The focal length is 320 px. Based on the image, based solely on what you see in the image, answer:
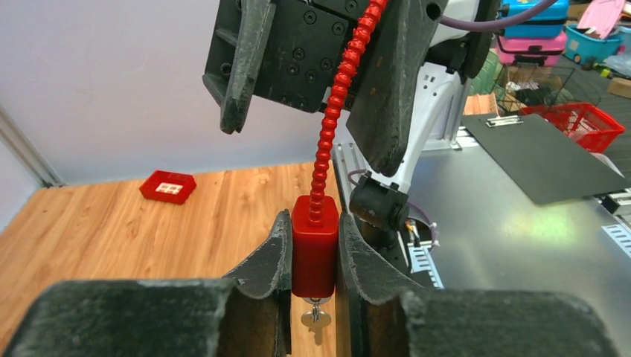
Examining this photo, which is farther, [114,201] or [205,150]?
[205,150]

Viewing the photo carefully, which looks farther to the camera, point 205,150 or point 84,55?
point 205,150

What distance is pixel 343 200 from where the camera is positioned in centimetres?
68.8

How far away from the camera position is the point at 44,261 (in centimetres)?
59.8

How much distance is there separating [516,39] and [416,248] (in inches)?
96.35

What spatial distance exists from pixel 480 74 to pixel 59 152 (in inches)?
77.93

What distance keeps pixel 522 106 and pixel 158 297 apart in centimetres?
255.6

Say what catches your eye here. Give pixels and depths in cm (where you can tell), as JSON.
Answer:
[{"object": "key", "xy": [315, 322]}, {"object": "red cable", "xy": [328, 126]}, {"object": "red padlock", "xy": [314, 256], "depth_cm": 11.7}]

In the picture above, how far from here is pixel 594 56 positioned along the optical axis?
2.711 m

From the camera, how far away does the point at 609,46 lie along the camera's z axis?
263.7 cm

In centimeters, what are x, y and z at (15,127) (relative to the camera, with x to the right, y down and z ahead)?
(-67.7, -12.0, 70.4)

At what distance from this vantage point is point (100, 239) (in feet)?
2.072

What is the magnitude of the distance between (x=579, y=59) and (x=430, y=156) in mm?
2988

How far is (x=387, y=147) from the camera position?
11.4 cm

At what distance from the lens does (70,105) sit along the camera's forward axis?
27.09 inches

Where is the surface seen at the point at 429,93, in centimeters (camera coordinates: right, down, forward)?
(15.9, -12.9, 47.0)

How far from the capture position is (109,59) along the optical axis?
63.7cm

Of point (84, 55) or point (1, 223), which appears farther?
point (1, 223)
